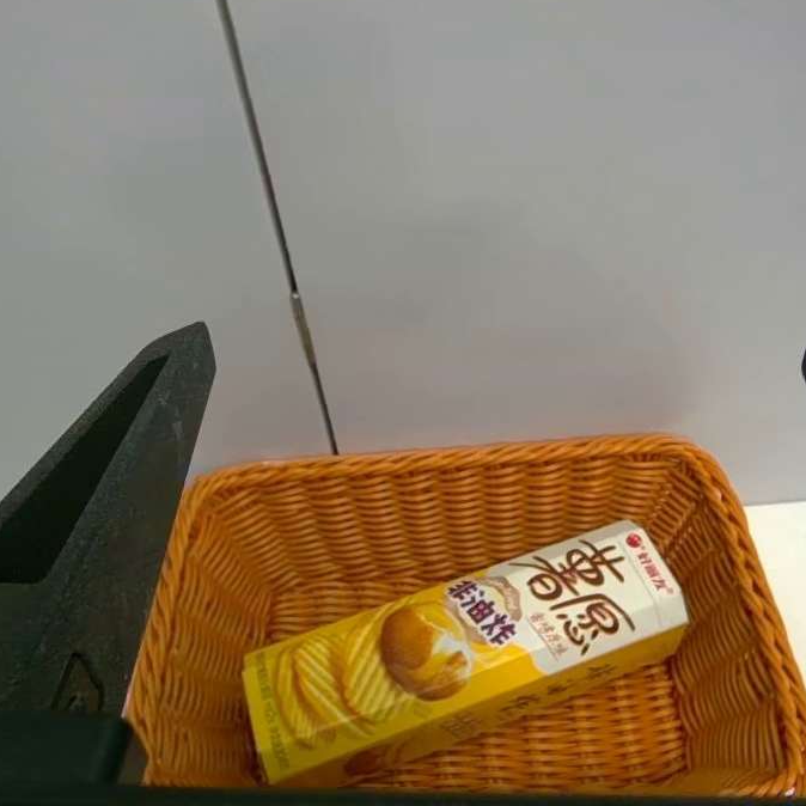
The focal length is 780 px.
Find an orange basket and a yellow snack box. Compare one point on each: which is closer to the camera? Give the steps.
Orange basket: at (313, 538), depth ≈ 45.9 cm
Yellow snack box: at (483, 648), depth ≈ 37.3 cm
Depths: 37.3 < 45.9
Answer: yellow snack box
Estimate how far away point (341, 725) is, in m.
0.353
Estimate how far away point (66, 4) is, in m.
0.256
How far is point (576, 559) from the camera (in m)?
0.400
